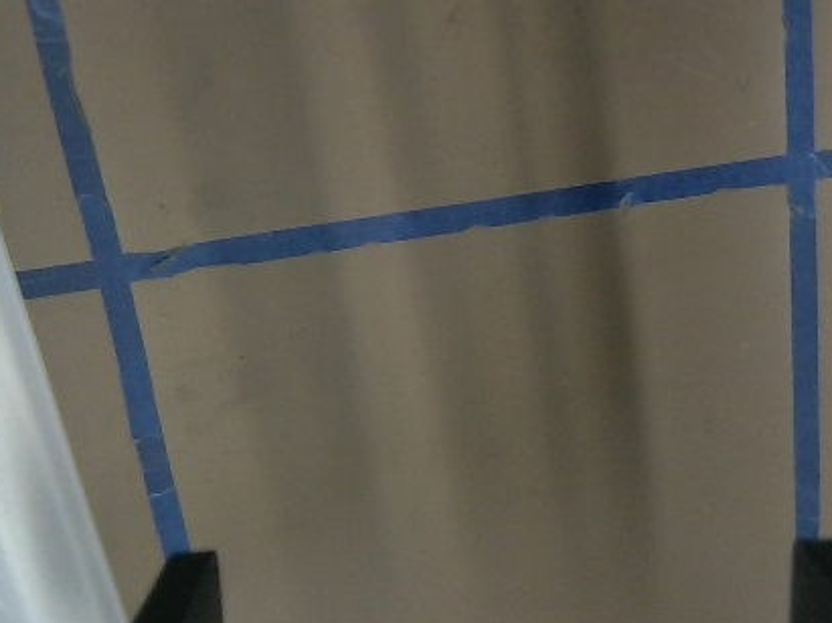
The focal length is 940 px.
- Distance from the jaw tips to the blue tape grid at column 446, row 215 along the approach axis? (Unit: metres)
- 0.166 m.
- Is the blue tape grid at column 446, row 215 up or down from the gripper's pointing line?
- Up.
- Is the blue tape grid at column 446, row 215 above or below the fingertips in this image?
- Above.
